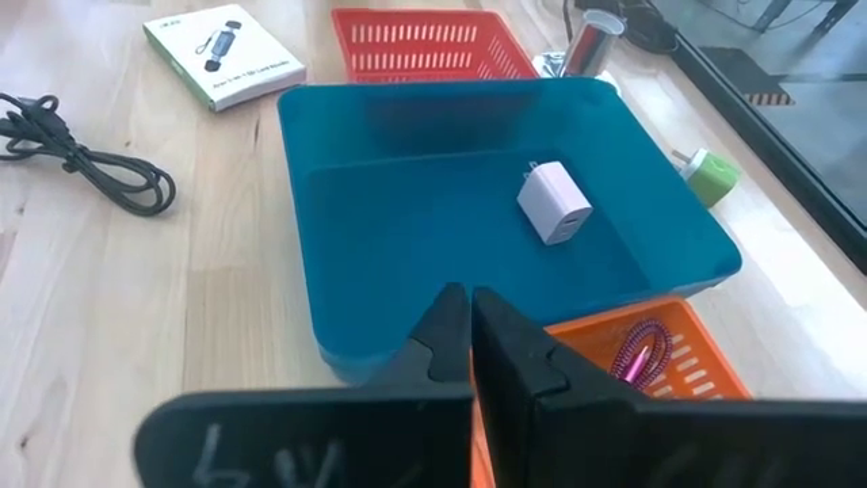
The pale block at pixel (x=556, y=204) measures 4cm across.
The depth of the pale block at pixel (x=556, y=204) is 30cm.
